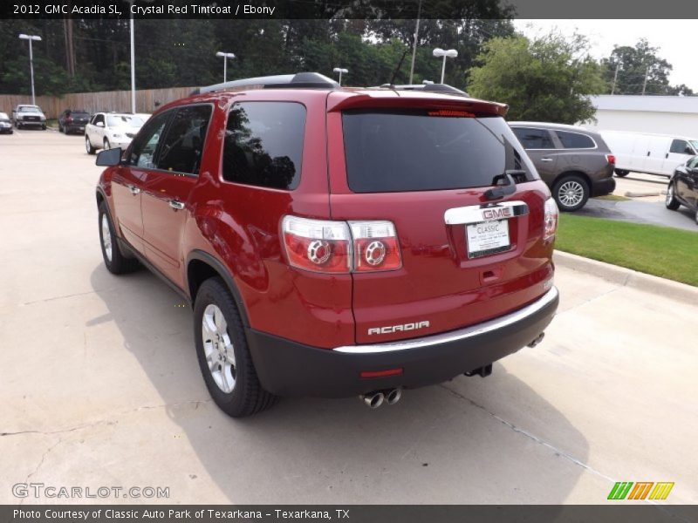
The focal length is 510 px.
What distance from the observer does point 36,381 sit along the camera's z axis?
3.31 meters

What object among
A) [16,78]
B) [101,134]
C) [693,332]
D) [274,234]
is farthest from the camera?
[16,78]

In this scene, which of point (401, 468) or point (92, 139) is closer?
point (401, 468)

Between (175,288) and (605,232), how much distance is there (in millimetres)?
6494

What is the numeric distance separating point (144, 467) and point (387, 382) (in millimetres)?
1321

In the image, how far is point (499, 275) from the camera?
8.67 ft

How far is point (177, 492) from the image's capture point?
243 centimetres

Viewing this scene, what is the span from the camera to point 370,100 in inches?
97.0

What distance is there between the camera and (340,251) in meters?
2.22

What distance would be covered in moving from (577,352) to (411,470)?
2.06 meters

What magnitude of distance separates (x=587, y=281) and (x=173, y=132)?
4623 millimetres

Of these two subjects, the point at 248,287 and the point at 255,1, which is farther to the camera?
the point at 255,1

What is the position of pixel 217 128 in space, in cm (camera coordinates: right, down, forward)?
(-79, -80, 311)

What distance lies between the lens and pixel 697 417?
3215mm

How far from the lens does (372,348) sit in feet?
7.46

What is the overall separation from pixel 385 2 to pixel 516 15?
943 inches

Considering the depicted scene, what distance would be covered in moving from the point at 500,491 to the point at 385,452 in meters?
0.61

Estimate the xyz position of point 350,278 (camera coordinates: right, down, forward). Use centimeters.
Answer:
(1, 7, 222)

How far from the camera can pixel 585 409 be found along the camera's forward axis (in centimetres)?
325

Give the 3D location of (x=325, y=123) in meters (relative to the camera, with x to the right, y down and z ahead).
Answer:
(-0.11, -0.65, 2.41)

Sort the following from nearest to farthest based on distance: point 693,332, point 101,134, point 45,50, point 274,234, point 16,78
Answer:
1. point 274,234
2. point 693,332
3. point 101,134
4. point 16,78
5. point 45,50

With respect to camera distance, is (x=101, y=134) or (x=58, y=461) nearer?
(x=58, y=461)

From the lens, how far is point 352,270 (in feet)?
7.30
